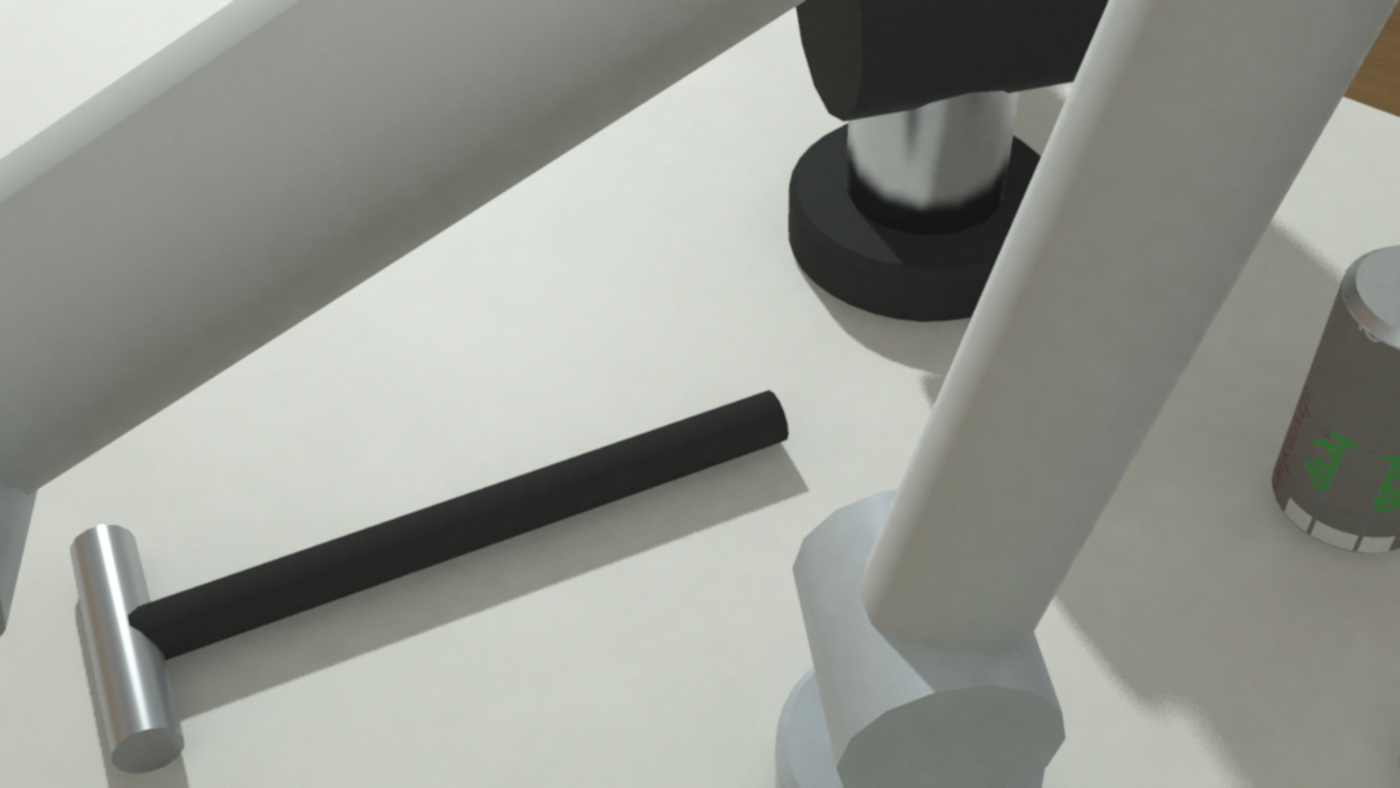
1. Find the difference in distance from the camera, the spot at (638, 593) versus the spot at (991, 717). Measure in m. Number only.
0.173
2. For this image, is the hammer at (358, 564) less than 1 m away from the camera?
Yep.
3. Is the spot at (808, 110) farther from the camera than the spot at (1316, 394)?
Yep.
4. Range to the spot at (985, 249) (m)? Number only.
0.742
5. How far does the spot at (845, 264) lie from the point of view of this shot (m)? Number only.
0.747
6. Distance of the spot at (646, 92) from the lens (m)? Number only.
0.283
